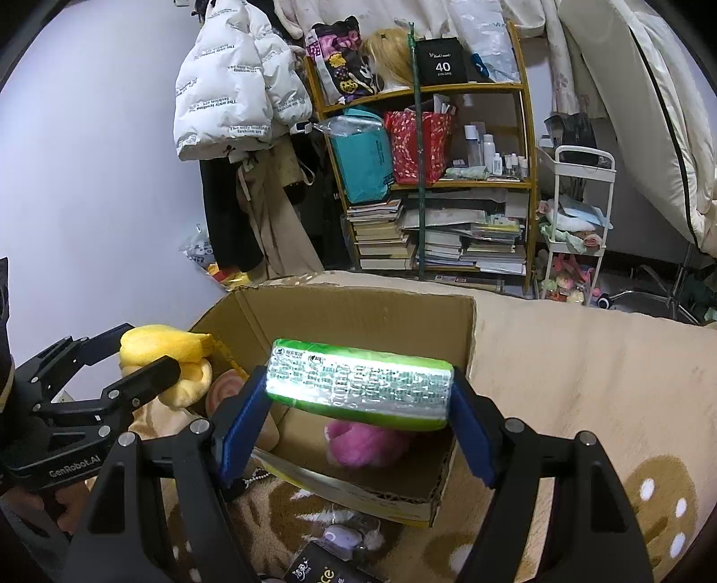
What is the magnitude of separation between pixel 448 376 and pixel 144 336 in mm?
180

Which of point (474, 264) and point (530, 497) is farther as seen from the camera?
point (474, 264)

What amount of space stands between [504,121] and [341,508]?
117.4 centimetres

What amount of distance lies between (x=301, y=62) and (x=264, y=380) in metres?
1.014

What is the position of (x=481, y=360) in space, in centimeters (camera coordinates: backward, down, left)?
(-27.0, 6.8, -13.3)

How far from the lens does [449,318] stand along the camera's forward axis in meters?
0.202

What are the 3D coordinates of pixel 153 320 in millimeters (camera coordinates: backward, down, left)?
(-920, 96, 846)

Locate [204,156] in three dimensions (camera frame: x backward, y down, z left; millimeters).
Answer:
(-635, -406, 439)

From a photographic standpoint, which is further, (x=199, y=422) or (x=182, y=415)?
(x=182, y=415)

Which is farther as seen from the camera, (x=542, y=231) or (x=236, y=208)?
(x=236, y=208)

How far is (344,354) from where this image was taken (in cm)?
10.6

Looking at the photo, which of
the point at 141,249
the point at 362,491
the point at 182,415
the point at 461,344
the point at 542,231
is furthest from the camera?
the point at 141,249

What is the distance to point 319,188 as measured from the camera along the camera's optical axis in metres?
1.053

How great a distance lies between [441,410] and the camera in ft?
0.301

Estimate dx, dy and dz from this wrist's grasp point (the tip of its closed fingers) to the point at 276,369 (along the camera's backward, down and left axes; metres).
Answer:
(0.023, -0.008, 0.034)

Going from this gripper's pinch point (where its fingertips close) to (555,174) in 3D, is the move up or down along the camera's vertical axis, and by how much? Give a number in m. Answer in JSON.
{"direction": "up", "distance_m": 0.352}

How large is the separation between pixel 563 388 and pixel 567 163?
59.5 centimetres

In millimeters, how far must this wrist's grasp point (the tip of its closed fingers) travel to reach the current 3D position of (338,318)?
124

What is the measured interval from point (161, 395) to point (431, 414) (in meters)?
0.155

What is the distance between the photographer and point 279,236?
102.9 centimetres

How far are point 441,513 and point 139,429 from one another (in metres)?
0.413

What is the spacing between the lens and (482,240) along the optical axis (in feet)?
3.006

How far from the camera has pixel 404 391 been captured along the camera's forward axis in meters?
0.096

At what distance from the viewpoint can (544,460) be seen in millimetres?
58

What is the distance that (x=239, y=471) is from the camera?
0.069 m

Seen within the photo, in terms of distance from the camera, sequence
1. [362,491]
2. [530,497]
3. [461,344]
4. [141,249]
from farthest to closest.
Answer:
[141,249], [461,344], [362,491], [530,497]

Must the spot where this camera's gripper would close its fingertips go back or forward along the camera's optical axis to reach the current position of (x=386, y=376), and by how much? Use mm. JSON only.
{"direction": "back", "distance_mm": 30}
